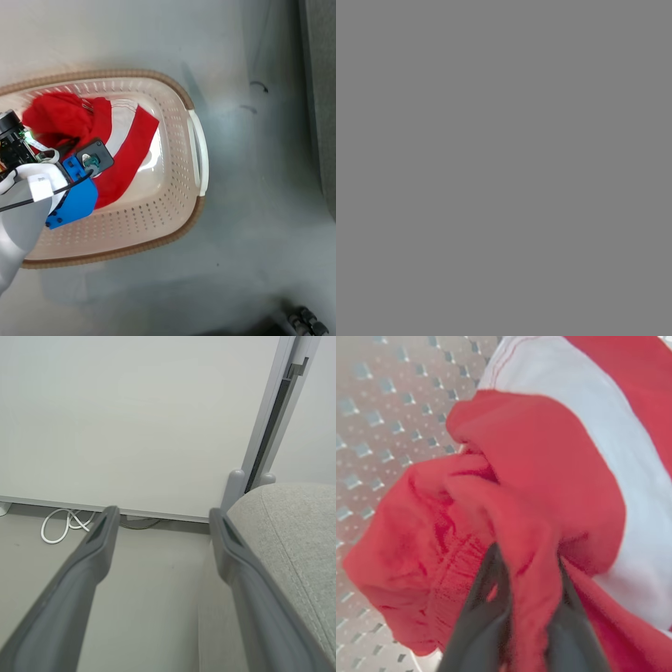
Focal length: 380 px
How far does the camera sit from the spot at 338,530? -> 16.6 cm
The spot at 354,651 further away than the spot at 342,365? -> yes
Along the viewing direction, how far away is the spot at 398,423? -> 17.8 cm
